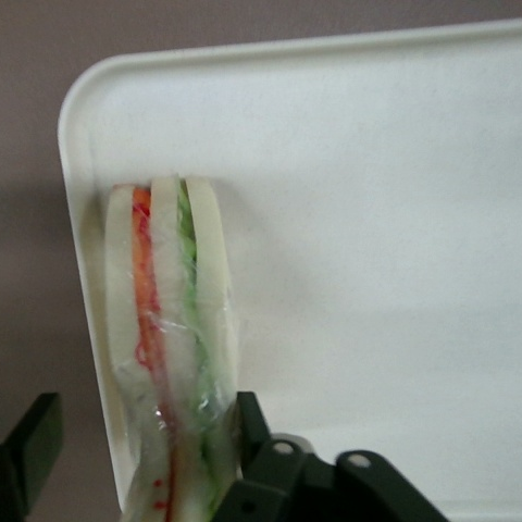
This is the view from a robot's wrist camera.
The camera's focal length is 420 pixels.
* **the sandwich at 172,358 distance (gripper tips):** 3 cm
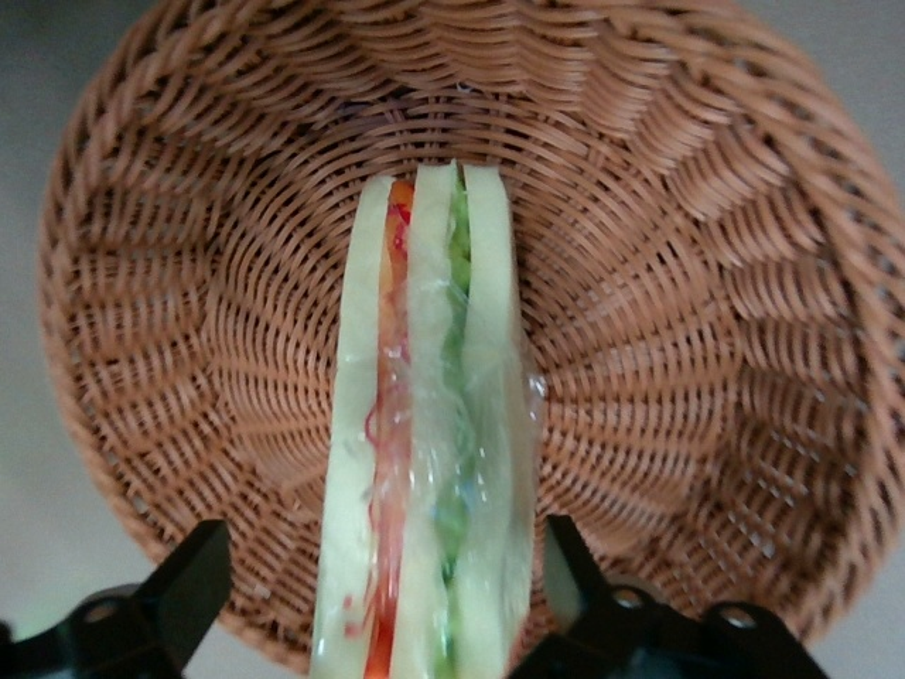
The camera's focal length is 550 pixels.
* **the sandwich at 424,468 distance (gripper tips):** 3 cm
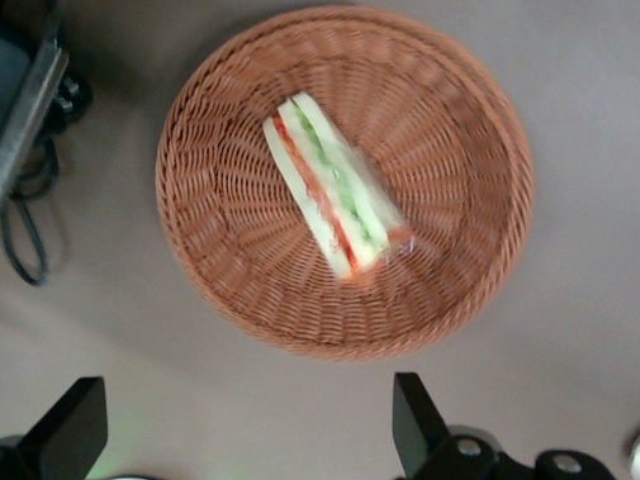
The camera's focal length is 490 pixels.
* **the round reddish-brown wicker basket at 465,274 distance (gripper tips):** 29 cm
